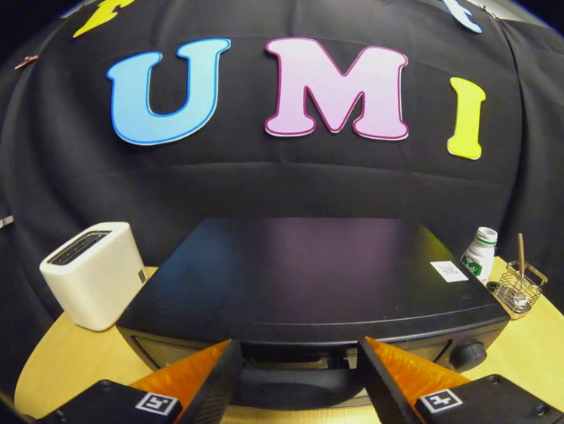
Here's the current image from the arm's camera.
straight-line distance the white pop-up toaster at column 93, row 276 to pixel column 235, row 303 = 327 mm.
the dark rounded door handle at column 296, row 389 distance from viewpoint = 111 mm.
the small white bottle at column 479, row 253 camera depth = 304 mm.
